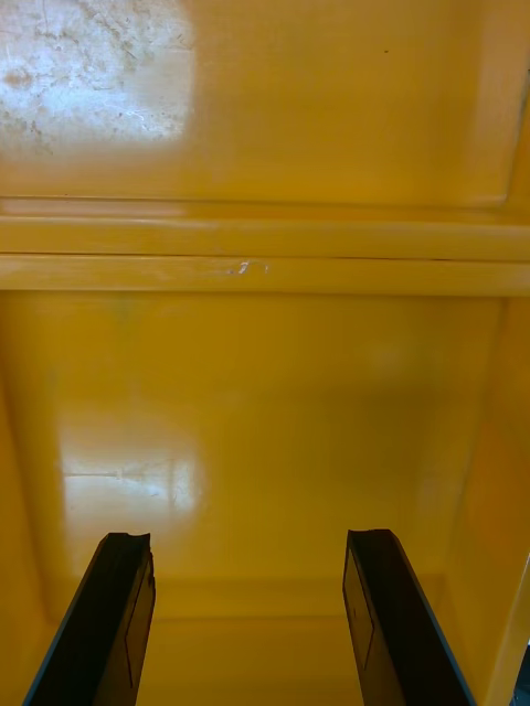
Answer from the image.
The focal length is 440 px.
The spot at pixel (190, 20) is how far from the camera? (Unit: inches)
Looks like 8.0 in.

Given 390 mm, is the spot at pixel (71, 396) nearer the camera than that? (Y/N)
Y

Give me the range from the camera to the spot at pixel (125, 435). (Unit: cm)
Around 27.5 cm.

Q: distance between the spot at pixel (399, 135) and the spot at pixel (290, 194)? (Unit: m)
The distance is about 0.063 m.

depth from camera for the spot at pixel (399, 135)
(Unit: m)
I'd say 0.223 m.

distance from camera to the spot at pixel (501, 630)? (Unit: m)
About 0.260 m from the camera.

